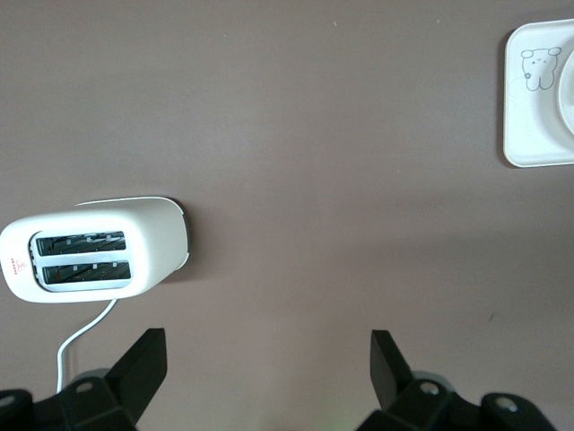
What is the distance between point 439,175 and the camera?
589mm

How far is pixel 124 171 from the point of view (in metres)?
0.618

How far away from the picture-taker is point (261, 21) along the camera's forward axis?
1.861ft

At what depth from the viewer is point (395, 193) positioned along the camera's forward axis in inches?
23.56

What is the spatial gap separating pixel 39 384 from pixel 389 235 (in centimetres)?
74.8

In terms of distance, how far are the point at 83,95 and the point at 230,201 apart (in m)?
0.314

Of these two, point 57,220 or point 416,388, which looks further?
point 57,220

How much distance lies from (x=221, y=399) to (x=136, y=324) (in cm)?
22.0

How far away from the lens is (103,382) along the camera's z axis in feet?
0.365

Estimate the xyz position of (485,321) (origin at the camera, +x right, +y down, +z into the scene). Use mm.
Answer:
(354, 184, 623)

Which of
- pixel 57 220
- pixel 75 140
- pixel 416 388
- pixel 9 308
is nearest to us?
pixel 416 388

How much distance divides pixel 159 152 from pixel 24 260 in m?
0.259

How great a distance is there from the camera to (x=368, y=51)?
566mm

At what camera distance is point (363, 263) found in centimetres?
62.0

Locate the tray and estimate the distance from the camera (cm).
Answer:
(528, 148), 57.0 cm

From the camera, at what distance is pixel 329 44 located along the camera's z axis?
56.7 cm

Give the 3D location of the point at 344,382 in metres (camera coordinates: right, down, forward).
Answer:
(0.104, 0.308, 0.656)

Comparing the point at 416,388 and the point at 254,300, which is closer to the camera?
the point at 416,388
